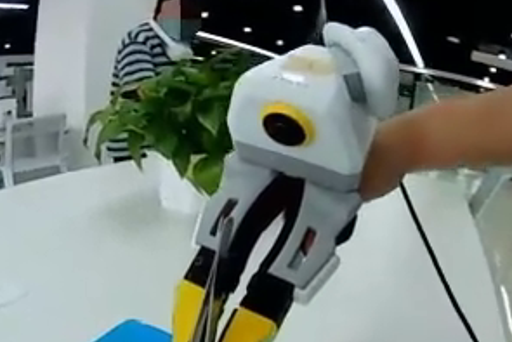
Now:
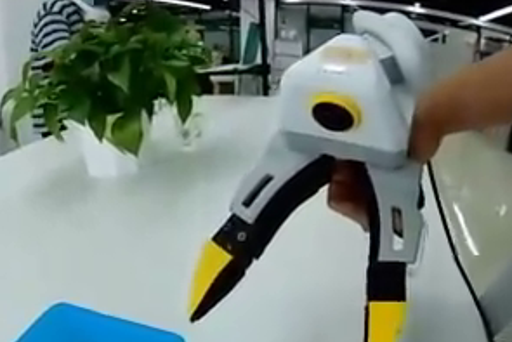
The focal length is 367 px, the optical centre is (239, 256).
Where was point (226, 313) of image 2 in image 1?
out of view
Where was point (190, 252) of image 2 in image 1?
hidden
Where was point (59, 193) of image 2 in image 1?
[132, 219]
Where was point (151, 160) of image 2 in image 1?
hidden
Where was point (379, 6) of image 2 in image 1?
[449, 77]
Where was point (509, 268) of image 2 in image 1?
out of view
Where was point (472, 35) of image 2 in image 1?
out of view
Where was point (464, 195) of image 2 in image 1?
out of view
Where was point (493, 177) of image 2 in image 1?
out of view
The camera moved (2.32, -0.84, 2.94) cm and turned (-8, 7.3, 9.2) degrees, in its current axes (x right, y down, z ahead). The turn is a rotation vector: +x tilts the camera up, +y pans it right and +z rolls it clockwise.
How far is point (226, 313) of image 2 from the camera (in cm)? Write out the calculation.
Same point in image 1: out of view, so can't triangulate
Depth by eye ≈ 34.2 cm
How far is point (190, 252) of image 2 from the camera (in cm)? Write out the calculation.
Same point in image 1: hidden, so can't triangulate
Depth by eye ≈ 43.6 cm
